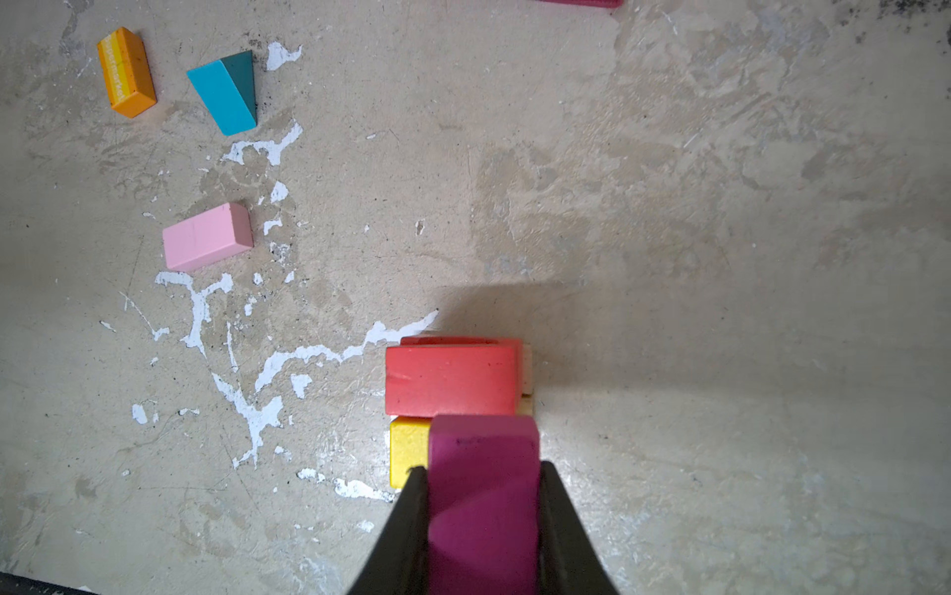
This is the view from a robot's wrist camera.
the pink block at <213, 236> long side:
6.4 cm
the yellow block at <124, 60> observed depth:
26.1 cm
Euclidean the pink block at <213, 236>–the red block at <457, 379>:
20.7 cm
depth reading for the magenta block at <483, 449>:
8.8 cm
